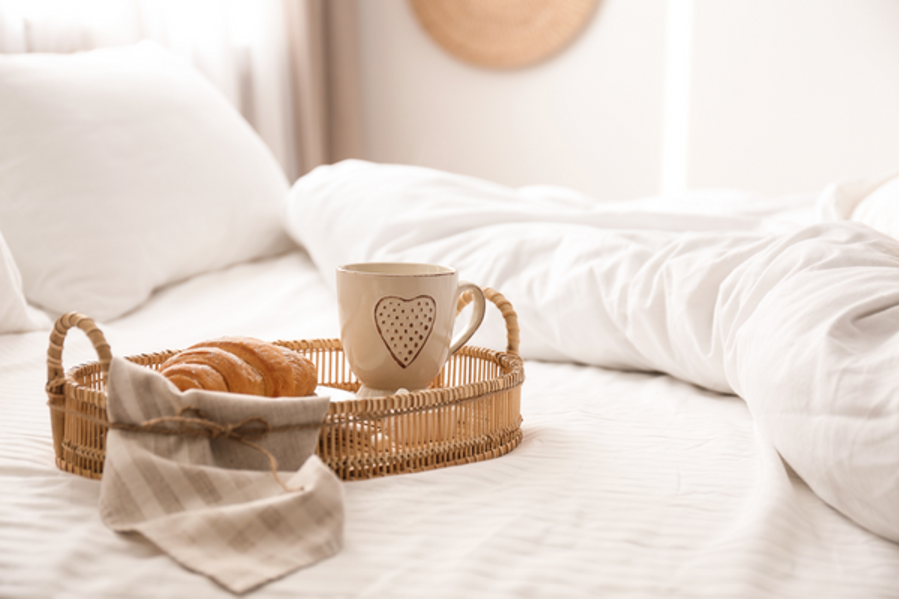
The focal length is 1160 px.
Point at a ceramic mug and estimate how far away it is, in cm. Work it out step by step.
Position in the image: (400, 322)
Endpoints: (349, 364), (457, 276)
Size in pixels = √((457 - 349)² + (364 - 276)²) = 139 px
True size ≈ 12.0 cm
Depth = focal length × true size / size in pixels = 1160 × 12.0 / 139 = 100.1 cm
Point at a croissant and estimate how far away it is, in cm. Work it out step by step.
Position in the image: (241, 369)
Endpoints: (162, 364), (316, 373)
Size in pixels = √((316 - 162)² + (373 - 364)²) = 154 px
True size ≈ 12.5 cm
Depth = focal length × true size / size in pixels = 1160 × 12.5 / 154 = 94.2 cm
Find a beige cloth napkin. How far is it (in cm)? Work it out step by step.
Position in the image: (218, 481)
Endpoints: (110, 421), (340, 544)
Size in pixels = √((340 - 110)² + (544 - 421)²) = 261 px
True size ≈ 18.5 cm
Depth = focal length × true size / size in pixels = 1160 × 18.5 / 261 = 82.2 cm
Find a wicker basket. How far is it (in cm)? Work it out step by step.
Position in the image: (348, 429)
Endpoints: (51, 402), (519, 411)
Size in pixels = √((519 - 51)² + (411 - 402)²) = 468 px
True size ≈ 38.1 cm
Depth = focal length × true size / size in pixels = 1160 × 38.1 / 468 = 94.4 cm
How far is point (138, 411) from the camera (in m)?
0.849
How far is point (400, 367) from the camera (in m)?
1.006
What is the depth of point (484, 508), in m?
0.877
